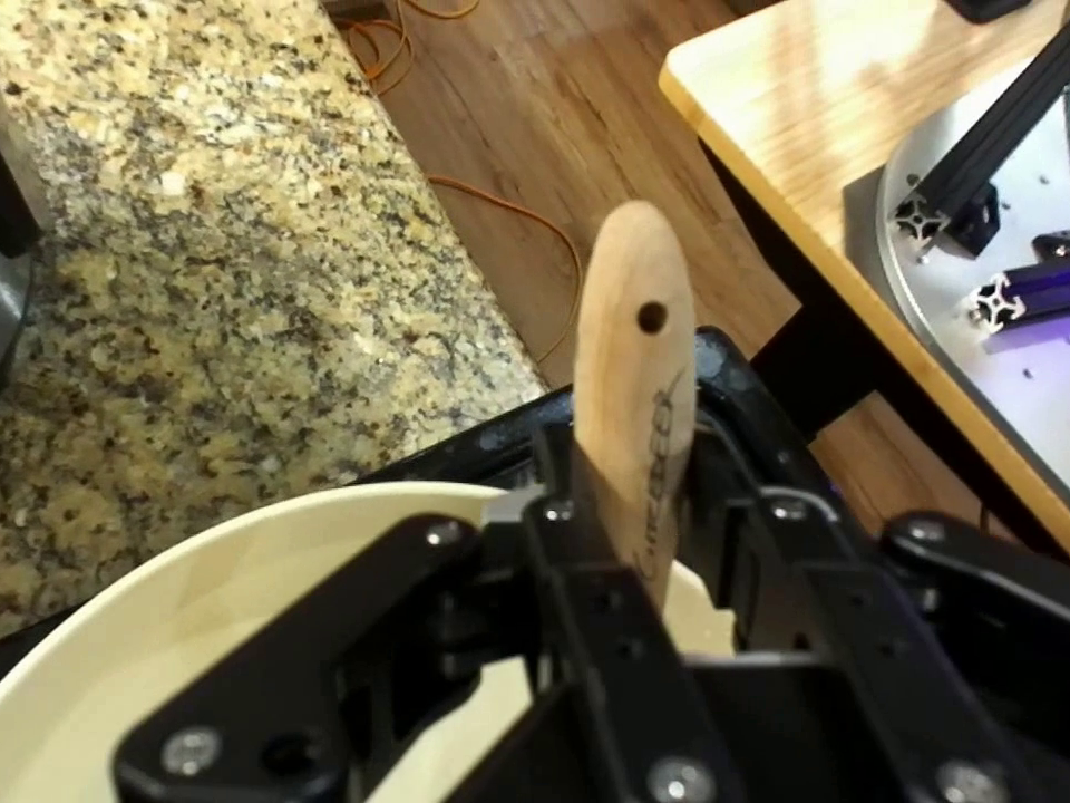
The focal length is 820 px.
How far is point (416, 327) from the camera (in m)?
0.43
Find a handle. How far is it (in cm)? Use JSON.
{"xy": [636, 392], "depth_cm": 14.6}
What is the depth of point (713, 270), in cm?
157.4
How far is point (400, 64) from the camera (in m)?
1.66
